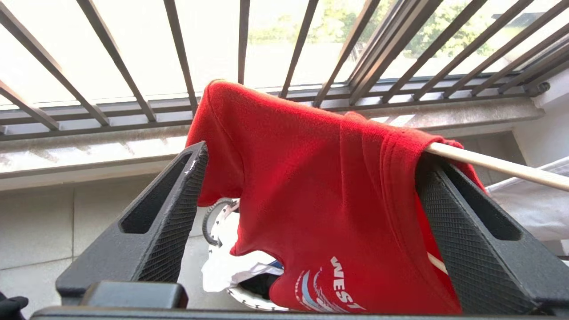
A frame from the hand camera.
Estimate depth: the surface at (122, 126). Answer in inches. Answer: Close to 35.4 in.
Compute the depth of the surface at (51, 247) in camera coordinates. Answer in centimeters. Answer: About 103.2 cm.
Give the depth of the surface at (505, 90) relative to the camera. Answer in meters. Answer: Somewhere near 1.187 m.
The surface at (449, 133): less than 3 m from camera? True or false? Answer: True.
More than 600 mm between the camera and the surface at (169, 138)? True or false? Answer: True.
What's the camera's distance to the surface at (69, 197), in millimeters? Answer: 1093 mm.
